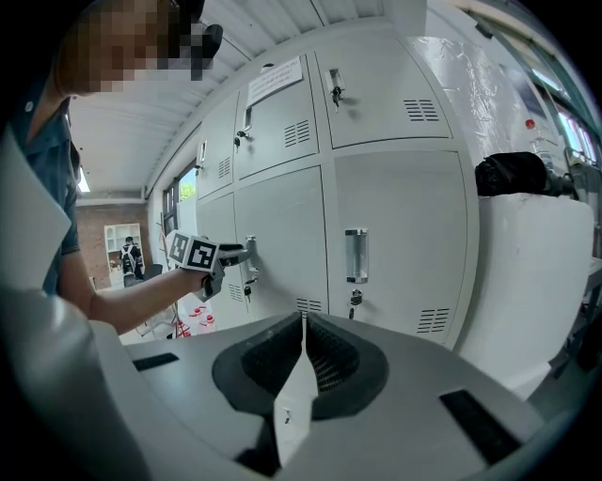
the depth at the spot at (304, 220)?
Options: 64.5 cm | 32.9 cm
32.9 cm
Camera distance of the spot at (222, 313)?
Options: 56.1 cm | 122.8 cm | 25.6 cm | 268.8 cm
56.1 cm
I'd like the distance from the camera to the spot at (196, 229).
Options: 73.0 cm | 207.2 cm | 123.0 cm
207.2 cm
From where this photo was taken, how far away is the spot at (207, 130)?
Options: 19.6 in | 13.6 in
19.6 in
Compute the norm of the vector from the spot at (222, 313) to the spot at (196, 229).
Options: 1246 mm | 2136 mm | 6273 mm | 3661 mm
2136 mm
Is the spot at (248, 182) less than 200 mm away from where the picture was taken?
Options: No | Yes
No
